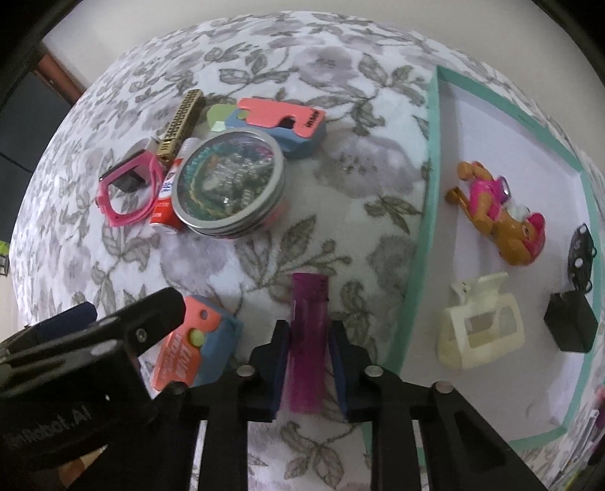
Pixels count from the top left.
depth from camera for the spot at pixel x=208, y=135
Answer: From where the picture was taken, the spot at pixel x=208, y=135 is about 0.159 m away.
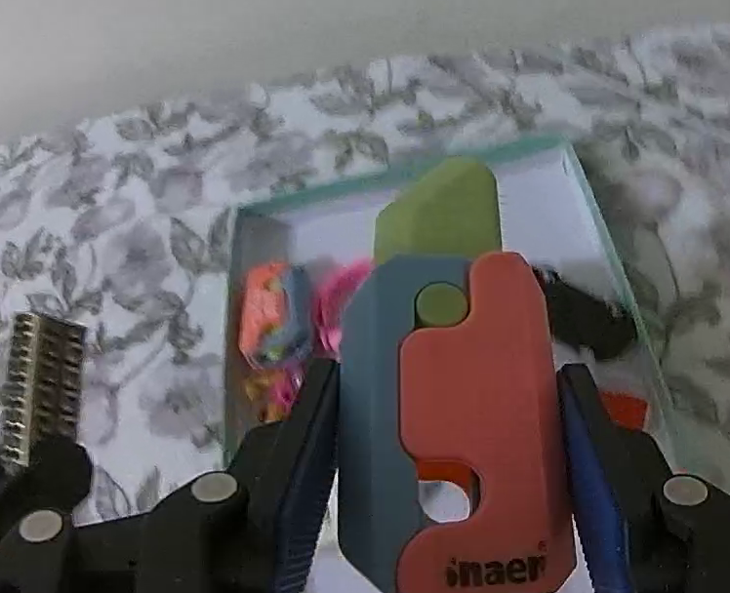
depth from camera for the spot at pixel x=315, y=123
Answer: From where the picture was taken, the spot at pixel x=315, y=123 is about 0.479 m away.
